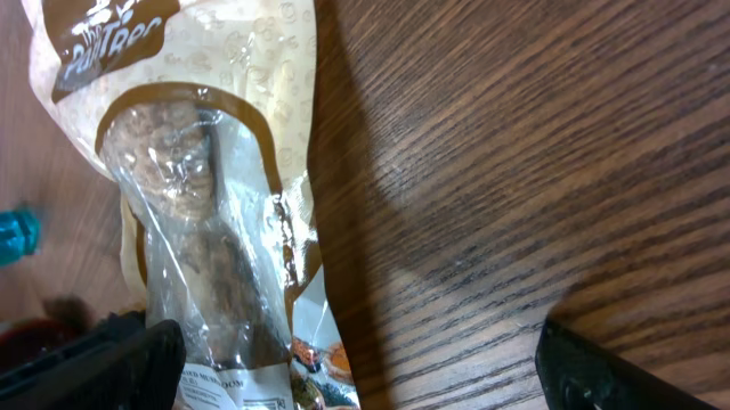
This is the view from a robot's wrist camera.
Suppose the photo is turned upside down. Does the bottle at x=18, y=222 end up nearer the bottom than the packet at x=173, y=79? no
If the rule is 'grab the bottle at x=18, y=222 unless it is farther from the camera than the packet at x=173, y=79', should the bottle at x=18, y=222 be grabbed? no
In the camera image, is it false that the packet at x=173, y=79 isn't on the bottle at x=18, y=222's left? no
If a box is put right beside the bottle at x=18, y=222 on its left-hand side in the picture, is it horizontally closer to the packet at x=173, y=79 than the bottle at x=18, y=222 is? no
